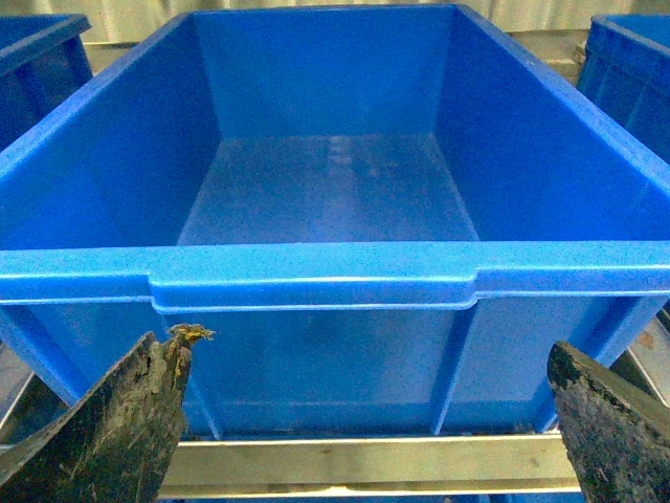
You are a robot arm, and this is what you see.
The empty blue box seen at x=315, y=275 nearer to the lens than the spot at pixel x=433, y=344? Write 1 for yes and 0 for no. 1
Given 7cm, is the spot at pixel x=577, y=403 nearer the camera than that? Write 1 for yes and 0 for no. 0
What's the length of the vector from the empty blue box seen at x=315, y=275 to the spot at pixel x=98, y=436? Roughly 8.7cm.
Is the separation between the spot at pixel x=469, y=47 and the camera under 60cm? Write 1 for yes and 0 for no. 1
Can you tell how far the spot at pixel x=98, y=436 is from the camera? It's about 7.0cm away.
